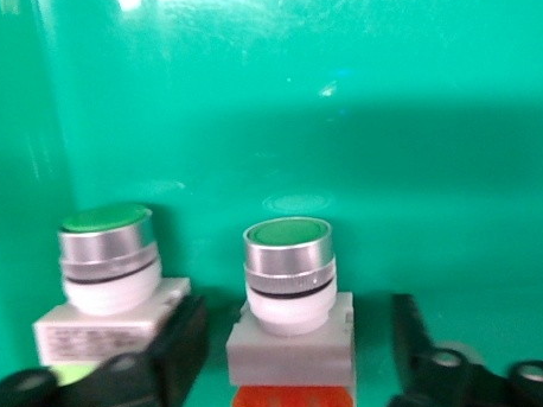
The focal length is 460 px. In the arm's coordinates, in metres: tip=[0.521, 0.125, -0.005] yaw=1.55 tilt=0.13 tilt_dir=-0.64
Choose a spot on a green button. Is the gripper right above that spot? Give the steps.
Green button: pixel (112, 216)
Where the gripper would land: (298, 335)
Gap right in the image ~ -0.054 m
Gap up in the image ~ 0.050 m
Image right, in the arm's axes = (cos(yaw), sin(yaw)) = (cos(1.55), sin(1.55)) = (0.021, 1.000)
Image up, in the arm's axes = (-sin(yaw), cos(yaw)) = (-1.000, 0.021)
Move = gap right * image right + gap up * image up = -0.054 * (0.021, 1.000) + 0.050 * (-1.000, 0.021) = (-0.051, -0.053) m
Target = tip + move = (0.521, 0.125) + (-0.051, -0.053) = (0.470, 0.072) m
Length of the move = sqrt((-0.051)**2 + (-0.053)**2) = 0.074 m
Lined up (within 0.02 m)? 0.074 >= 0.02, so no
